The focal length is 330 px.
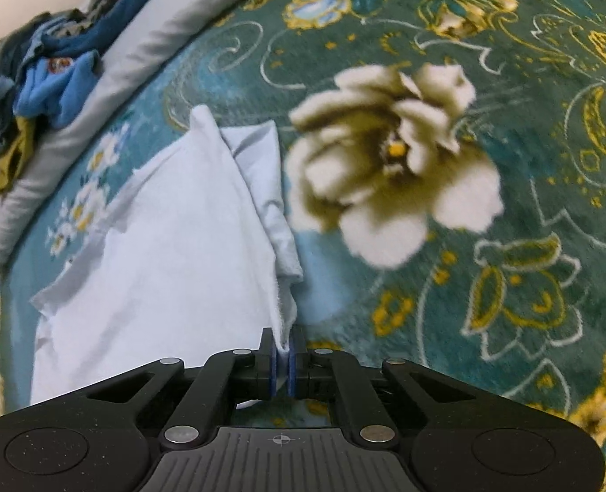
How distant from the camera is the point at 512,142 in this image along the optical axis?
6.82 inches

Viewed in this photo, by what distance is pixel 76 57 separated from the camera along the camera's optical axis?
36.9 cm

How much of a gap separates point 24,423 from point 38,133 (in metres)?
0.530

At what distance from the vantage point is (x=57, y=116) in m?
0.359

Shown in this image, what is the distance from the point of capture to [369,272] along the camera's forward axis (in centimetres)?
19.2

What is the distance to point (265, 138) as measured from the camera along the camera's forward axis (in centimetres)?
24.6

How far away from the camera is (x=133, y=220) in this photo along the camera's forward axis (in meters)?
0.250

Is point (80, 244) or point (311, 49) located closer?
point (311, 49)

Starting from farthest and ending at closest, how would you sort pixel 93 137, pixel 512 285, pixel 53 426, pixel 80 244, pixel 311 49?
pixel 93 137 > pixel 80 244 > pixel 311 49 > pixel 512 285 > pixel 53 426

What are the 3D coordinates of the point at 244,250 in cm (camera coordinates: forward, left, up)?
(19.2, 3.4, -0.2)

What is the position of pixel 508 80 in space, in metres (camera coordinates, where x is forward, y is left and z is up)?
(0.182, -0.149, 0.120)

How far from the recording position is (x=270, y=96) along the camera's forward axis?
267mm

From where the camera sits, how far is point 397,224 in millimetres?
193

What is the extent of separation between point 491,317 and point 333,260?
101 millimetres

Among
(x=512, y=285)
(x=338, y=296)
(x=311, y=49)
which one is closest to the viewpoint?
(x=512, y=285)

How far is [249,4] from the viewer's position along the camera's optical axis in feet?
1.089

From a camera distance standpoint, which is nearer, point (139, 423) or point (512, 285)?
point (139, 423)

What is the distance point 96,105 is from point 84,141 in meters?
0.062

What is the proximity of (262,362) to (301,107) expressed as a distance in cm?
21.2

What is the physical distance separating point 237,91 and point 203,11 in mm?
168

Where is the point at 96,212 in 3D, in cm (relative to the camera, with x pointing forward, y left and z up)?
(34.8, 25.1, 4.5)

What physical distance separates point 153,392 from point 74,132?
46.4 cm

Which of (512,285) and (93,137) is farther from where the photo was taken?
(93,137)
